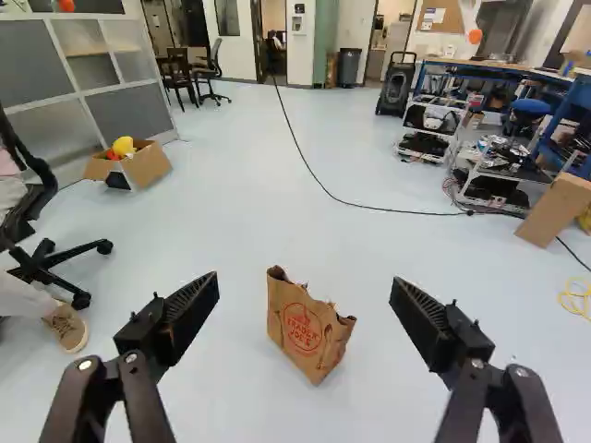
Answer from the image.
(1) Judge whether the grocery bag at (309, 333) lies more than 1.2 feet away from the camera. Yes or no?
Solution: Yes.
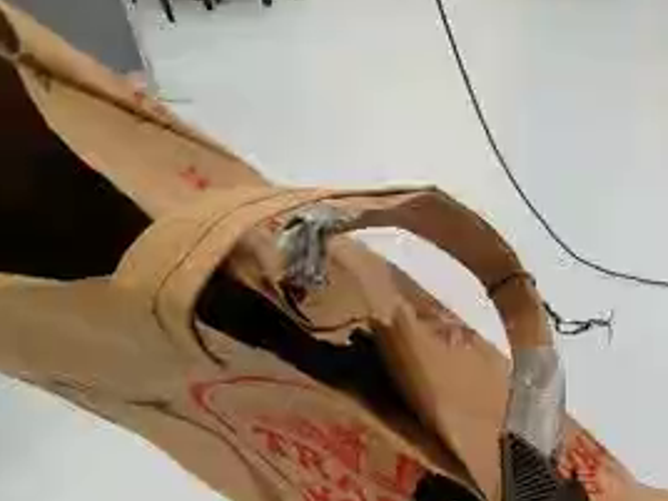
(2) Judge whether point (165, 477) lies more than 6.2 feet away from the camera. Yes or no?
Solution: No.
